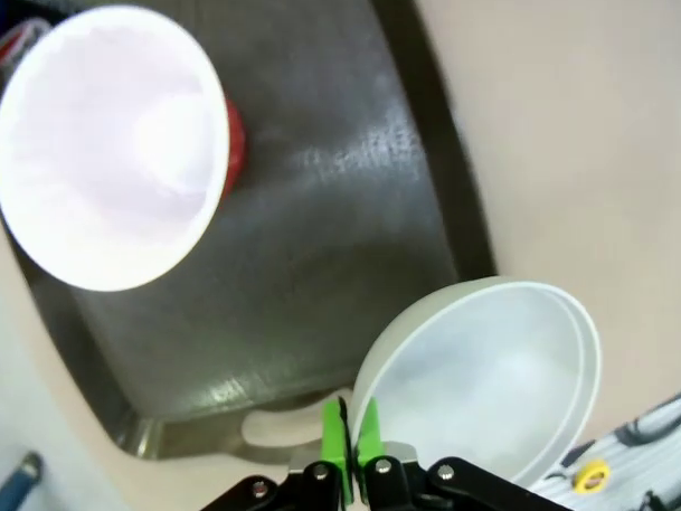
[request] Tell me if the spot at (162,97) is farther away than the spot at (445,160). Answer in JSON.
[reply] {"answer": false}
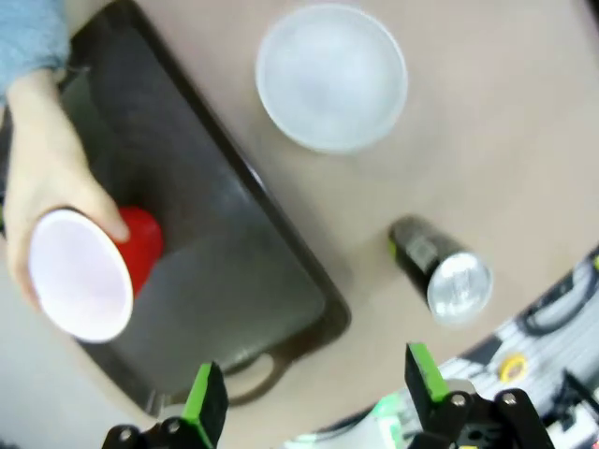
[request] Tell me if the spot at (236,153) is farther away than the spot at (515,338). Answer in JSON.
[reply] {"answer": false}
